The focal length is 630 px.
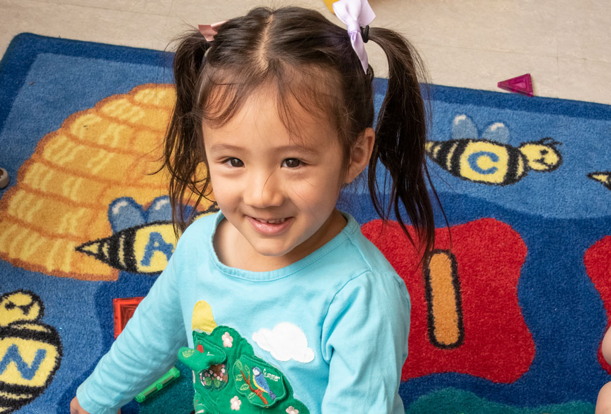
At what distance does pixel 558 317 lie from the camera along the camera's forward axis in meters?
1.13

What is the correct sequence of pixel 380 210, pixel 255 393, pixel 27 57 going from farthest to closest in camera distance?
pixel 27 57 > pixel 380 210 > pixel 255 393

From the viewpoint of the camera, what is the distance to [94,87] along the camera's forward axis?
4.71ft

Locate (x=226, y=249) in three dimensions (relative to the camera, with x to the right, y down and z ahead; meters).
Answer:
(-0.10, 0.05, 0.79)

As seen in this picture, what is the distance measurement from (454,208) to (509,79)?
19.2 inches

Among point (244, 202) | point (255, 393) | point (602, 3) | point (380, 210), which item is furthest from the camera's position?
point (602, 3)

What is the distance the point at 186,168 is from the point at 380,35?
33 cm

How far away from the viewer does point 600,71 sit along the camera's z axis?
1628 millimetres

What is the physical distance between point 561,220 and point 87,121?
1025mm

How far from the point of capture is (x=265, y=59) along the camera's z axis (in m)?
0.61

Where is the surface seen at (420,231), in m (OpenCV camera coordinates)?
(0.17, 0.04, 0.91)

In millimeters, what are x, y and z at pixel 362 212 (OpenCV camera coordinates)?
(113, 12, 1251)

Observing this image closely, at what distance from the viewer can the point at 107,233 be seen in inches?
47.6

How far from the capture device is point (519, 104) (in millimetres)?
1484

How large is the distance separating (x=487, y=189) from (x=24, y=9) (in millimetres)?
1234

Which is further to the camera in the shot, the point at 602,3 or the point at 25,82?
the point at 602,3

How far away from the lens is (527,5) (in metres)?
1.82

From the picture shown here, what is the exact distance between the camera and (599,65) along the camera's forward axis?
165 centimetres

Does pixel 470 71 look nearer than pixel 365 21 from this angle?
No

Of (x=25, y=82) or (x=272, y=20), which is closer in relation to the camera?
(x=272, y=20)

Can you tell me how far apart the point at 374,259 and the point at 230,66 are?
26 centimetres

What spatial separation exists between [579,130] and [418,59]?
848 mm

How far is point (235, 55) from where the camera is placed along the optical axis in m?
0.62
